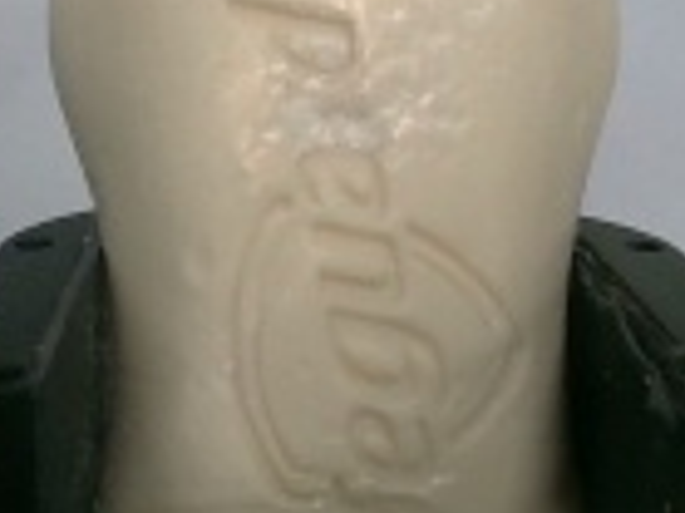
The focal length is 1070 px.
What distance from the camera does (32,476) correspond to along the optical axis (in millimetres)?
74

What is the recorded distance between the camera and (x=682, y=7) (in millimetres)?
220

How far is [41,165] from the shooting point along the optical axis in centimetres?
19.8

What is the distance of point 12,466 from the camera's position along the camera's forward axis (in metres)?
0.074
